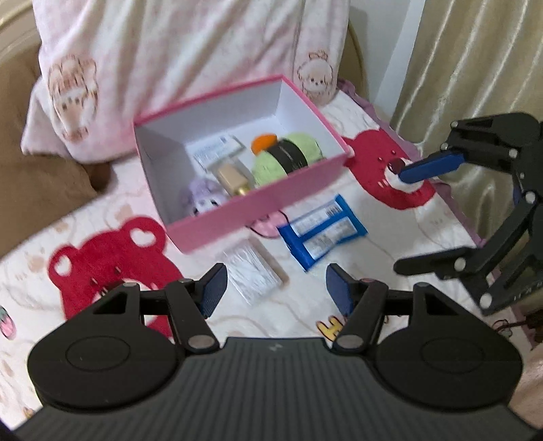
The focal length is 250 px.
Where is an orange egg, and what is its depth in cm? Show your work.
Pixel: (264, 141)
Edges: (251, 149), (275, 135)
Apparent size = sqrt((275 - 251)^2 + (149 - 135)^2) = 28 px
Real size ≈ 5.0 cm
Depth = focal length * real size / apparent size = 250 * 5.0 / 28 = 44.6 cm
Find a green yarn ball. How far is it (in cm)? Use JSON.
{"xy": [268, 170], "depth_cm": 38.7}
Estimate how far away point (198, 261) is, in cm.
36.6
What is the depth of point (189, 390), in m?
0.041
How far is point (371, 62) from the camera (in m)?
0.804
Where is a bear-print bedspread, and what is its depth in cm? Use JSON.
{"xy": [114, 239], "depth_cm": 35.5}
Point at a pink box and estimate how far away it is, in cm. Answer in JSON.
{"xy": [244, 112], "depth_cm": 46.4}
